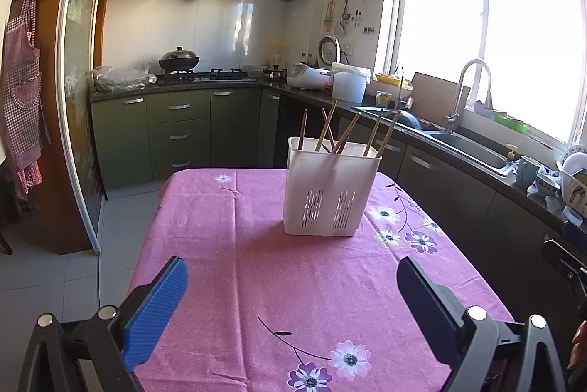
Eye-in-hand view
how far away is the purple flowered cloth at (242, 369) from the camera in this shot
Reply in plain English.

I'd estimate 223 millimetres.

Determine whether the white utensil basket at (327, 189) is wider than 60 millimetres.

Yes

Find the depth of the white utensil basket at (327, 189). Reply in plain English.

It's roughly 397 millimetres from the lens.

